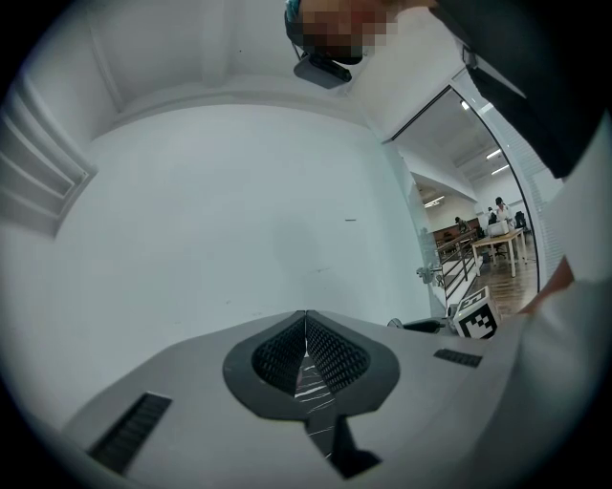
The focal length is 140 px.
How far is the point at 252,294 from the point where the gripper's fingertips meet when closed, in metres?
0.614

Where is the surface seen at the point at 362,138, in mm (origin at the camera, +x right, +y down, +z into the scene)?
(558, -1029, 1169)

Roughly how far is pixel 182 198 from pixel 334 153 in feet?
3.411

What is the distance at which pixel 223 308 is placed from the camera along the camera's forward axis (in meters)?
0.577

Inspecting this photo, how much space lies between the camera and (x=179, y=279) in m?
0.525

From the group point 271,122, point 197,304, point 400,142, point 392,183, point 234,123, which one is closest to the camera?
point 197,304

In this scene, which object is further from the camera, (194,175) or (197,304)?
(194,175)

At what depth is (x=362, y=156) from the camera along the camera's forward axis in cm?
110.1

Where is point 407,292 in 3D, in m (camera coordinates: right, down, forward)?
(0.838, 0.400, 1.005)

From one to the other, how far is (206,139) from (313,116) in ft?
2.910

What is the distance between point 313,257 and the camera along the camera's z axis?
77.6cm

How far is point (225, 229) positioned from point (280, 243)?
0.281 m

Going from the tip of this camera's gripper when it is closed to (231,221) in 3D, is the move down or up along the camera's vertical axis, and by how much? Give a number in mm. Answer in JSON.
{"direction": "up", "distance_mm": 167}

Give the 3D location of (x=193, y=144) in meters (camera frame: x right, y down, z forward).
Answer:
(-0.670, -0.597, 0.629)

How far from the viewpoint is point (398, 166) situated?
4.036 feet

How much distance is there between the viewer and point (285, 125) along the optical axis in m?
0.875

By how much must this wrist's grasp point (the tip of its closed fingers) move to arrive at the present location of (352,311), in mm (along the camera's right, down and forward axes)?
(273, 355, 687)

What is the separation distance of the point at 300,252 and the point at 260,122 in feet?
3.104

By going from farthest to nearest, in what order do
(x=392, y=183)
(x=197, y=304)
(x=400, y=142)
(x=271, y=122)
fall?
(x=400, y=142) > (x=392, y=183) > (x=271, y=122) > (x=197, y=304)

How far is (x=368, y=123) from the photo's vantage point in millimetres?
1305

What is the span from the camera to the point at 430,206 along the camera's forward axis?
445.9 cm

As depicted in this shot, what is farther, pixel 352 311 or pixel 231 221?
pixel 352 311

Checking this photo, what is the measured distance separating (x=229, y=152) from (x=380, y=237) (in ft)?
3.739

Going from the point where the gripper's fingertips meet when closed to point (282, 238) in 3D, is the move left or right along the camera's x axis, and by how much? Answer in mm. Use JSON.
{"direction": "left", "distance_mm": 127}

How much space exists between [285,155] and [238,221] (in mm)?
522

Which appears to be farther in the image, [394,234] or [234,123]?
[394,234]

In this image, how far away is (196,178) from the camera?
0.620 metres
